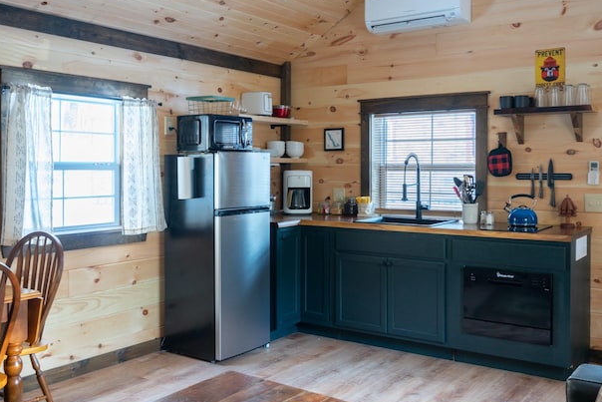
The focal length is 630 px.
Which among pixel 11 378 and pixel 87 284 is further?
pixel 87 284

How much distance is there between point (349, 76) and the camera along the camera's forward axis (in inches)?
203

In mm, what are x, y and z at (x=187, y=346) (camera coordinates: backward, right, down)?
(-4260, -770, 990)

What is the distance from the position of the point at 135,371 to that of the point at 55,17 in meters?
2.21

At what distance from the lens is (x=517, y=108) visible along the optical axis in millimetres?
4059

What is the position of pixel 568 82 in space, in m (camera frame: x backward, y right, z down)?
(-4.11, 1.76, -0.78)

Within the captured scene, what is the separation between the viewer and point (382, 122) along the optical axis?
16.5 feet

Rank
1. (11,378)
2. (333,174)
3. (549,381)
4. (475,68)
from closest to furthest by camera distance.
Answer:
(11,378) < (549,381) < (475,68) < (333,174)

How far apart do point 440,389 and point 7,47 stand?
311cm

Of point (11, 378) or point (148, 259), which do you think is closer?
point (11, 378)

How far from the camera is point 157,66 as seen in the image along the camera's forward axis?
4.33 m

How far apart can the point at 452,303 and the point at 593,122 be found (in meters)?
1.48

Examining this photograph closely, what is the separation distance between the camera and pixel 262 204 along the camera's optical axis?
4.37m

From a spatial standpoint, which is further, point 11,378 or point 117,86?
point 117,86

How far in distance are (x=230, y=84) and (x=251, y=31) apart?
458 millimetres

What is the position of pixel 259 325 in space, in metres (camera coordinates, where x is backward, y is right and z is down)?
(-4.36, -0.29, 0.87)

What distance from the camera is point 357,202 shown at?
4989mm

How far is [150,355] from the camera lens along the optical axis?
4.30m

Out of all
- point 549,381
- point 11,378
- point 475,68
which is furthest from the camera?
point 475,68

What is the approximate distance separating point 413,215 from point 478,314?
1108mm

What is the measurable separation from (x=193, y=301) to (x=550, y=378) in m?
2.30

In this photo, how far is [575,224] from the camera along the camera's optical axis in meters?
4.12

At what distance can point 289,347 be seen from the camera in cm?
448
